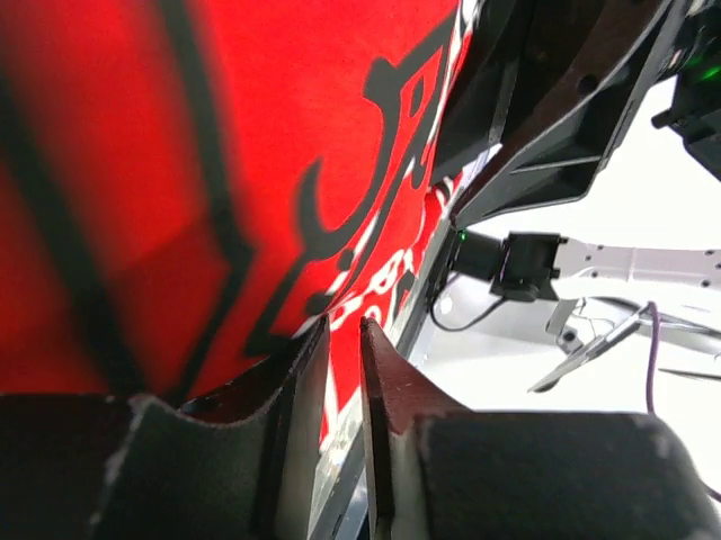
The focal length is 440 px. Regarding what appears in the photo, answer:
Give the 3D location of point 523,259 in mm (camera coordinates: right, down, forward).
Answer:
(208, -17, 558)

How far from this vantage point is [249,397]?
79 millimetres

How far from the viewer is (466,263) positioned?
1.943 ft

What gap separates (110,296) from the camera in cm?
7.2

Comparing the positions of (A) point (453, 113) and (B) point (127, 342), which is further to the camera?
(A) point (453, 113)

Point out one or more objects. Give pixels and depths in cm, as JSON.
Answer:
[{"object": "raised red cloth", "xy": [170, 169], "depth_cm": 7.3}]

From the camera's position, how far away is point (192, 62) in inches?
2.67

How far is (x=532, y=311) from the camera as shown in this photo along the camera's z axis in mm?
1171

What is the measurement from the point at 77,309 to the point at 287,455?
0.041m

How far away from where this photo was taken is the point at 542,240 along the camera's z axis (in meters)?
0.556

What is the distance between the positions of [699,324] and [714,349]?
6.92 inches

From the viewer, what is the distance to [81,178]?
6.1cm

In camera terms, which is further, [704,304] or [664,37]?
[704,304]

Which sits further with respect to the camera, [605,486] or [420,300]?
[420,300]

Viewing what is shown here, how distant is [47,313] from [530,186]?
210mm

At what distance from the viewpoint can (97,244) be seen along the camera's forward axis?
0.067 m

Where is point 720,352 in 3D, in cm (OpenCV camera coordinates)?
(80.5, 17.8, 97.0)

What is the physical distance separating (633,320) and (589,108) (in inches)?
30.97
